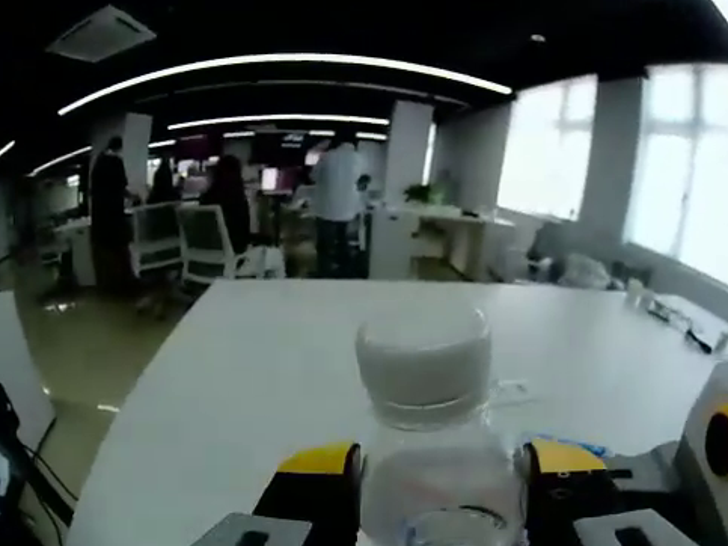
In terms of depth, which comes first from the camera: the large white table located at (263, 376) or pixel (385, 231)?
large white table located at (263, 376)
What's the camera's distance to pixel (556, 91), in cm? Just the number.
290.8
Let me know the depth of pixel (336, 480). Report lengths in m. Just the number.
0.080
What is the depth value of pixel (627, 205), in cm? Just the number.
204.9
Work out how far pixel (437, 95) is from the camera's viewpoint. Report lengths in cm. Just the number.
455.7
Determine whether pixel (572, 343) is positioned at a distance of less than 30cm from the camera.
no
